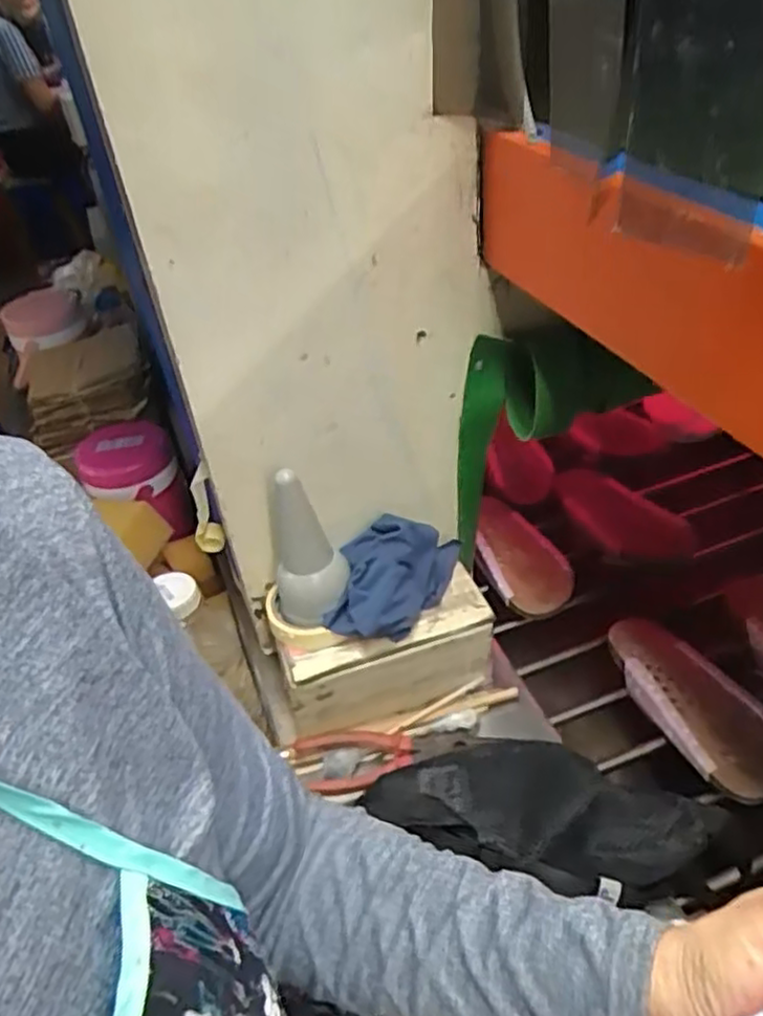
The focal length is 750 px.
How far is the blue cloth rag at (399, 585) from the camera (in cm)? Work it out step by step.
Edge pixels: (392, 514), (358, 639)
Physical span ≈ 11.8 cm
Apparent span = √((392 − 358)² + (639 − 514)²) = 130 px
Distance = focal length × physical span / apparent span = 750 × 11.8 / 130 = 68.1 cm
